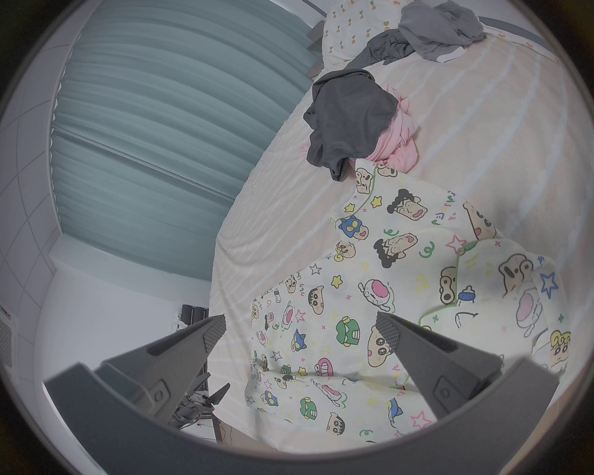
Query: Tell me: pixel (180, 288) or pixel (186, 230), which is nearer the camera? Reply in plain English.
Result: Looks like pixel (186, 230).
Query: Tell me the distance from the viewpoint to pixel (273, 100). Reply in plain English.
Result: 103.6 cm.
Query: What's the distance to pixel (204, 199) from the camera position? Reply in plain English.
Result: That's 147.4 cm.
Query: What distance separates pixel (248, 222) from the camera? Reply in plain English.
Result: Estimated at 78.5 cm.
